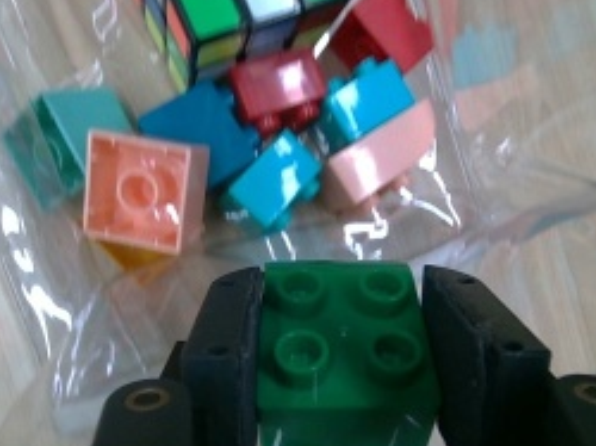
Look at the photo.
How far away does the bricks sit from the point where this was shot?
7.1 inches
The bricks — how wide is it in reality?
0.8 inches
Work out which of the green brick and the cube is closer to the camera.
The green brick
